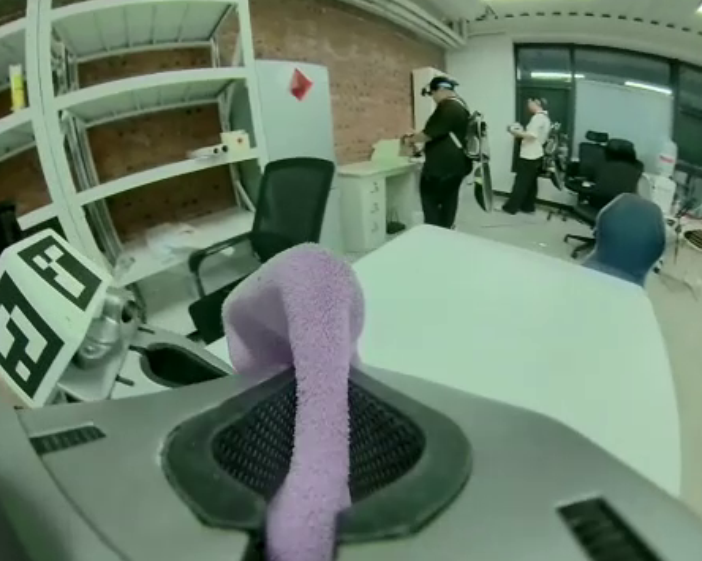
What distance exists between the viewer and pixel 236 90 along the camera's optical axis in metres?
1.065

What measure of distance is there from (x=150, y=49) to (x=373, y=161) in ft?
7.403

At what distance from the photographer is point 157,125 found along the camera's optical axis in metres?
1.083

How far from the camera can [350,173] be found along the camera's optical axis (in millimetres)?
1928

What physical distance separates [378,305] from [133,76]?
2002 millimetres

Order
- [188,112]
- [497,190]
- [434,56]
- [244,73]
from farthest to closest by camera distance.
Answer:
[497,190]
[434,56]
[188,112]
[244,73]

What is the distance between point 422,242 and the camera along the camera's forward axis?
606 millimetres

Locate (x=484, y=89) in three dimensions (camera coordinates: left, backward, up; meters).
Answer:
(-2.371, -3.016, 3.110)

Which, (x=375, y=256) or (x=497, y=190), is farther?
(x=497, y=190)

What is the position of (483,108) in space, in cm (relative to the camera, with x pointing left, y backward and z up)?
(-235.7, -320.8, 284.0)

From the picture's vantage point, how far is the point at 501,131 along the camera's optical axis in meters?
3.260

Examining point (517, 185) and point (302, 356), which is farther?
point (517, 185)

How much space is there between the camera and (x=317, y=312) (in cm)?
9.2

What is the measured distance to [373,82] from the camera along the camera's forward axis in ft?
7.211

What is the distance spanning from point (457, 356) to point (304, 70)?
164.2 cm

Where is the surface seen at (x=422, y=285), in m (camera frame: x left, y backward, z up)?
(-0.139, -0.459, -0.011)

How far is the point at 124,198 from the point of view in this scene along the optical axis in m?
1.137

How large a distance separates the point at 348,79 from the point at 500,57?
2995 mm

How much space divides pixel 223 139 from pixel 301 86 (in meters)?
0.603

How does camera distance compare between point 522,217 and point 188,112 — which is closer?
point 188,112

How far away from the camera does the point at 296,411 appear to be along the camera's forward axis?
0.293 feet

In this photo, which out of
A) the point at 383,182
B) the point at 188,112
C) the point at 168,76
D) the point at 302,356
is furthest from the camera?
the point at 383,182

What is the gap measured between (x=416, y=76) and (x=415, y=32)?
30.08 inches
